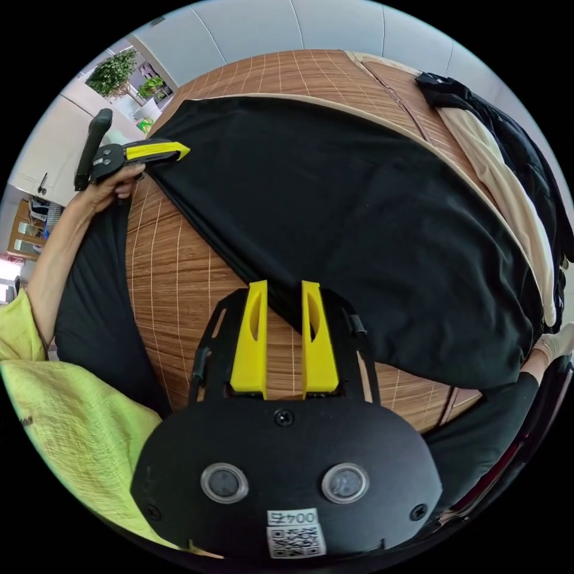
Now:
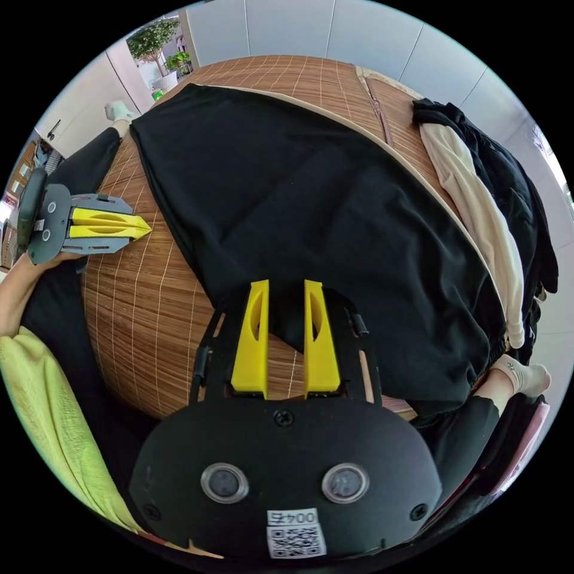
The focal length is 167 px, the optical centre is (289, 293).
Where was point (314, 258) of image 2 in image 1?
[409, 290]
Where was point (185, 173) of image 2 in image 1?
[233, 208]
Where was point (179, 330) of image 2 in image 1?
[279, 382]
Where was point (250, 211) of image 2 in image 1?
[337, 250]
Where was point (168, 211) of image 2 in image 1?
[231, 258]
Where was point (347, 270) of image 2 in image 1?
[435, 297]
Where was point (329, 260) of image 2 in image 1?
[421, 291]
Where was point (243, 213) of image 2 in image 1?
[329, 253]
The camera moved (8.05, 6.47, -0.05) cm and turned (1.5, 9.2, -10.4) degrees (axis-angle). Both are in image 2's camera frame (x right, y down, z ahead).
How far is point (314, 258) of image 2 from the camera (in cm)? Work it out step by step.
Same point in image 1: (409, 290)
Lens distortion: too large to triangulate
Depth ≈ 18.6 cm
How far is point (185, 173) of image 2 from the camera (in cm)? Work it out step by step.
Same point in image 1: (233, 208)
Lens distortion: too large to triangulate
Depth ≈ 19.7 cm
